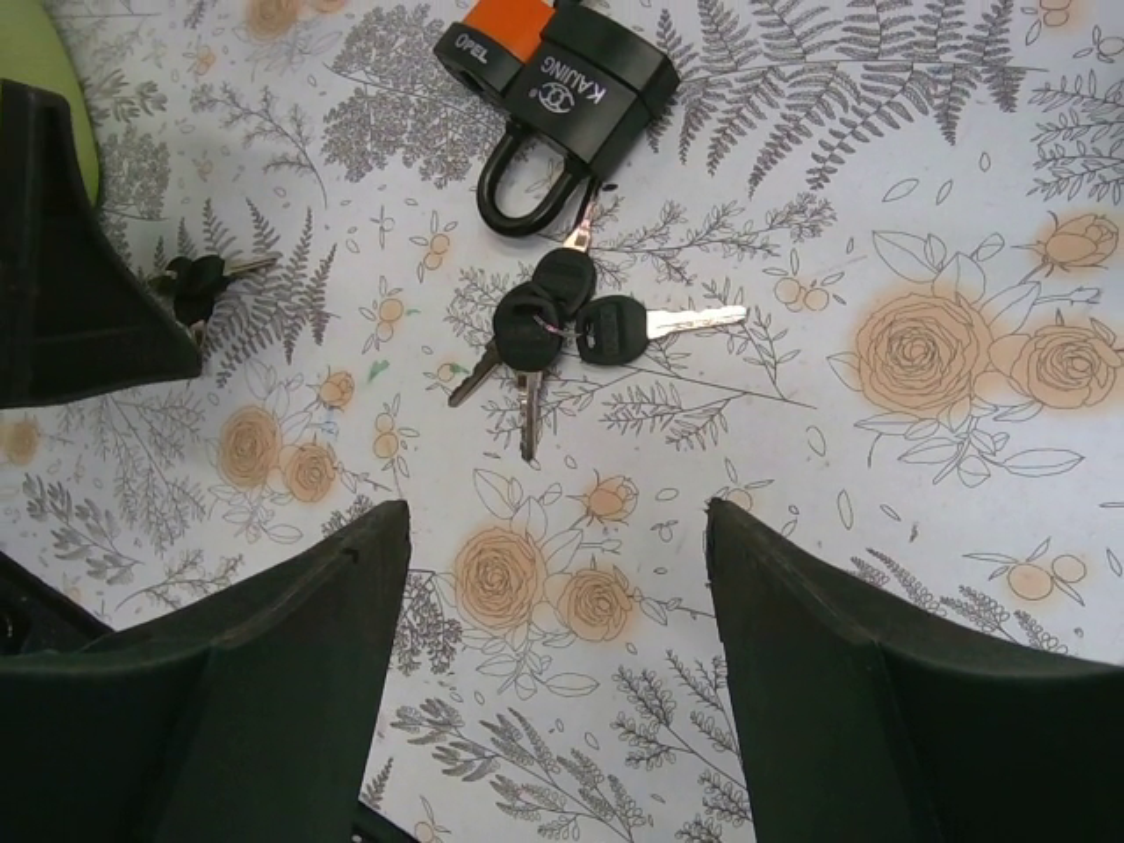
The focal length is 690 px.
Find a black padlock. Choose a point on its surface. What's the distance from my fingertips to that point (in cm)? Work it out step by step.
Where the fingertips would meet: pixel (556, 518), depth ≈ 14.9 cm
Black padlock: pixel (594, 83), depth ≈ 25.7 cm
Ahead = object depth - fingertip depth = 25.7 - 14.9 = 10.8 cm
Right of the fingertips ≈ 1.3 cm
Down from the fingertips ≈ -14.9 cm
Straight-line distance = √(ahead² + right² + down²) = √(10.8² + 1.3² + (-14.9)²) = 18.4 cm
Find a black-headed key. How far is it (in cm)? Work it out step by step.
Pixel: (529, 346)
Edge pixels: (528, 285), (528, 461)
Apparent span = 461 - 285 = 176 px
Actual span ≈ 6.8 cm
Depth = focal length · actual span / apparent span = 690 · 6.8 / 176 = 26.7 cm
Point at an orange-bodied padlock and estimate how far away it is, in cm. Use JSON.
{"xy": [485, 48], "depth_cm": 28.0}
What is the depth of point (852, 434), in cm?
23.0
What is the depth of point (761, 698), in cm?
10.8
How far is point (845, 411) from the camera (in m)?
0.232
